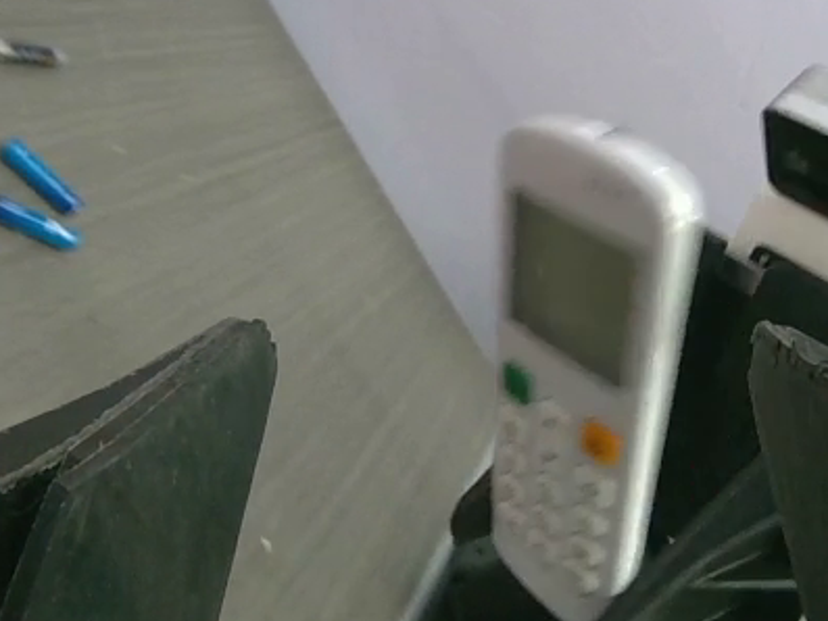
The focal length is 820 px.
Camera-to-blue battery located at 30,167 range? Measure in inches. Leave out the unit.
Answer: 15.1
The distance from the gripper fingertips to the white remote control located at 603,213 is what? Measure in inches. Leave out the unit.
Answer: 1.2
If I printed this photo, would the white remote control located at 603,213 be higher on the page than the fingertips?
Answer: yes
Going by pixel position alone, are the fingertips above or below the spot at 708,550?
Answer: above
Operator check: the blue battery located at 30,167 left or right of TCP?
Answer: left
